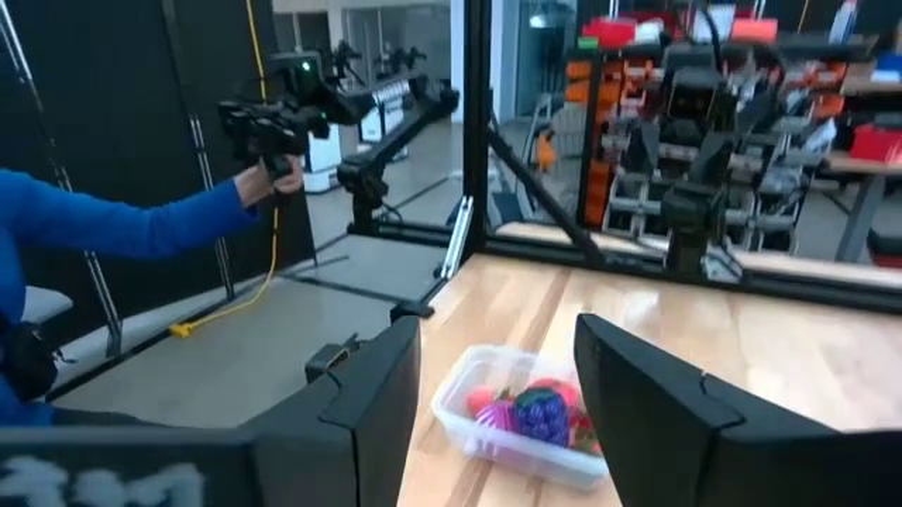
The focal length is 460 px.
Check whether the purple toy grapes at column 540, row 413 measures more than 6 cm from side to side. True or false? false
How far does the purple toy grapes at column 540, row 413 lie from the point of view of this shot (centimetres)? around 37.1 cm
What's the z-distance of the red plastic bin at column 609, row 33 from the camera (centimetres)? around 231.8 cm
